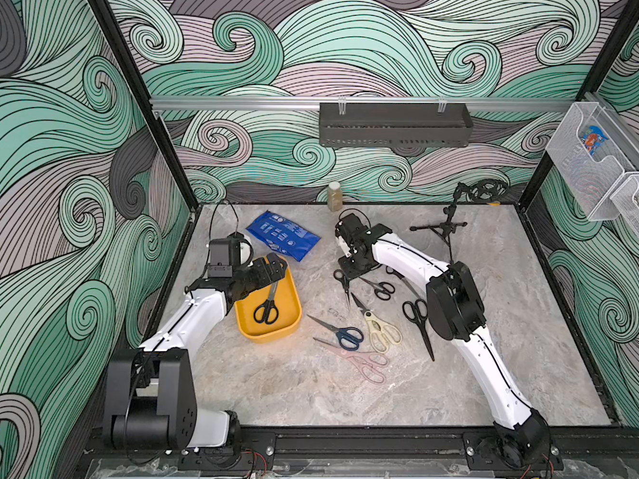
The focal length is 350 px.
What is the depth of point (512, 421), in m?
0.643
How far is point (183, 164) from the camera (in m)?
1.164
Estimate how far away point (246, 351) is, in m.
0.895
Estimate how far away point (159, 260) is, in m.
1.066
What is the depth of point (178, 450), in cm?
42.5
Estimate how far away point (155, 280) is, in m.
1.047
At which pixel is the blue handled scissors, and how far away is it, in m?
(349, 338), 0.911 m
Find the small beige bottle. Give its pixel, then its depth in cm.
(336, 195), 115.9 cm
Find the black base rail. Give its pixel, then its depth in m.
(591, 449), 0.759 m
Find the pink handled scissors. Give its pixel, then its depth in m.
(370, 363), 0.871 m
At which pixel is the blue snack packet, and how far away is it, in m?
(284, 236), 1.106 m
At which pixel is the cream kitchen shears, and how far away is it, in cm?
(381, 333), 92.0 cm
